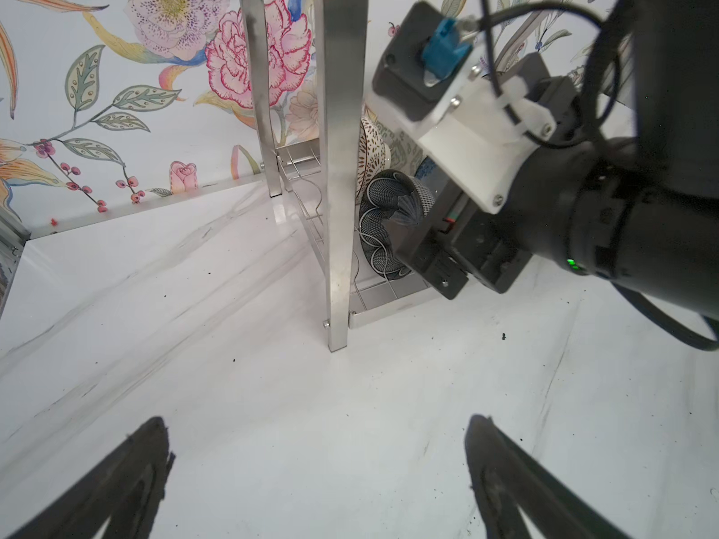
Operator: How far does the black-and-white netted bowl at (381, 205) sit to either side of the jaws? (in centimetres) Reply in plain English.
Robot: That's 8.3 centimetres to the right.
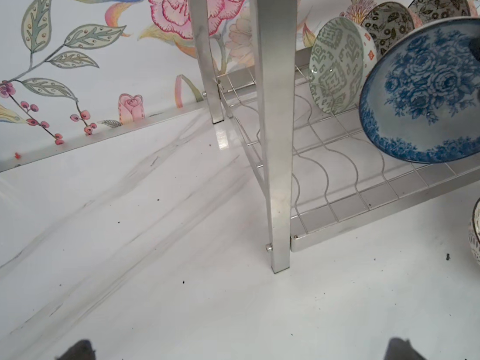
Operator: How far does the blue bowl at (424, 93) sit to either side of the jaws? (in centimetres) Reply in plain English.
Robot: That's 17.2 centimetres to the right.
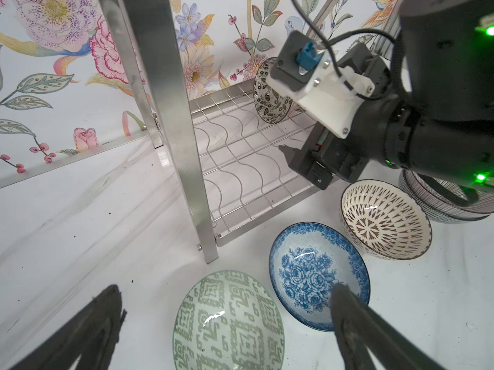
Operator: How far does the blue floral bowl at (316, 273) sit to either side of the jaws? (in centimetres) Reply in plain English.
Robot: That's 13.1 centimetres to the right.
